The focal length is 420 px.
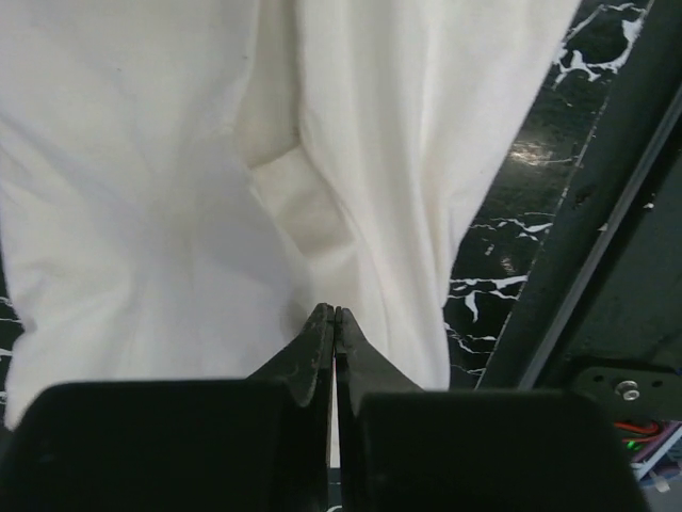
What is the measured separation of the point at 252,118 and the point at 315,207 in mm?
48

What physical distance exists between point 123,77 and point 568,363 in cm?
29.6

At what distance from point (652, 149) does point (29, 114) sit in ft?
0.921

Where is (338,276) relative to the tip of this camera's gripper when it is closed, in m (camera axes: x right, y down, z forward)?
(0.000, -0.011, 0.054)

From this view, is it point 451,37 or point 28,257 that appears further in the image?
point 28,257

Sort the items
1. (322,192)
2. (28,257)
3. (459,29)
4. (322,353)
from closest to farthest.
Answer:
1. (322,353)
2. (459,29)
3. (322,192)
4. (28,257)

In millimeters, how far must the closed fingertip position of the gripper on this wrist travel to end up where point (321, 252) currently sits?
56

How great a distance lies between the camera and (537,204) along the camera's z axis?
209 mm

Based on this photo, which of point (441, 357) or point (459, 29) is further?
point (441, 357)

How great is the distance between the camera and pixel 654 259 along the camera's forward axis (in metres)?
0.224

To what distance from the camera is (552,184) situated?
7.98 inches

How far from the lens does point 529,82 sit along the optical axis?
0.564ft

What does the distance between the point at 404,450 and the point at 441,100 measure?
0.547ft

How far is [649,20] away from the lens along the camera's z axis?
0.174 metres

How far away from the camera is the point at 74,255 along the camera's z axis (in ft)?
0.713

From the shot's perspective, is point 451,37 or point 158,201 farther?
point 158,201

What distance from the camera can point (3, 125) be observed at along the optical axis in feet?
0.556

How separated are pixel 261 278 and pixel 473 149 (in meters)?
0.118

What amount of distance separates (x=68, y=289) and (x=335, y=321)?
6.99 inches

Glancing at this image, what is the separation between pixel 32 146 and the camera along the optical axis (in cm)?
17.7

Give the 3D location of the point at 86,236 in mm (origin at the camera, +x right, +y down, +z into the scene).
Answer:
(-132, -12, 213)

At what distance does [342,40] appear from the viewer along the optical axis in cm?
15.6

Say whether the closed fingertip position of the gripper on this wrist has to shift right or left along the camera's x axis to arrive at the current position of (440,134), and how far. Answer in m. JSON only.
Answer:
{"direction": "right", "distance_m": 0.044}

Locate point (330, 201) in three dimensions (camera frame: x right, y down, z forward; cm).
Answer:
(-0.5, -2.7, 18.9)

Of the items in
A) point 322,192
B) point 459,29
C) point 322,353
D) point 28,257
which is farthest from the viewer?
point 28,257

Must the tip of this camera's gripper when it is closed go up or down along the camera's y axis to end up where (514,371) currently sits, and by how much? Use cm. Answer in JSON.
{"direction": "down", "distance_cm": 5.7}

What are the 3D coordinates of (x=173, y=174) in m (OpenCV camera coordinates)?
(-0.080, -0.040, 0.195)
